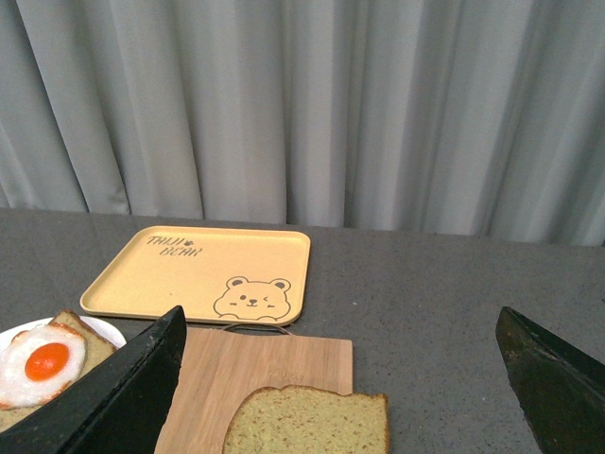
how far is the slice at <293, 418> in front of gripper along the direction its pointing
That'd be 14.0 cm.
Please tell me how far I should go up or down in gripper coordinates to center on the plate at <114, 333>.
It's 25.3 cm down.
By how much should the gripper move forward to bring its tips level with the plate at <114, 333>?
Still 24.3 cm.
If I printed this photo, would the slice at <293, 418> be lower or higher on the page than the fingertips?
The slice at <293, 418> is lower in the photo.
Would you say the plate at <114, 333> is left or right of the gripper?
Easy: left.
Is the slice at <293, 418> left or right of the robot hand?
Left, that's it.
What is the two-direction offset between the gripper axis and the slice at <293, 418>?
The gripper should go 1.7 cm left and 25.8 cm down.
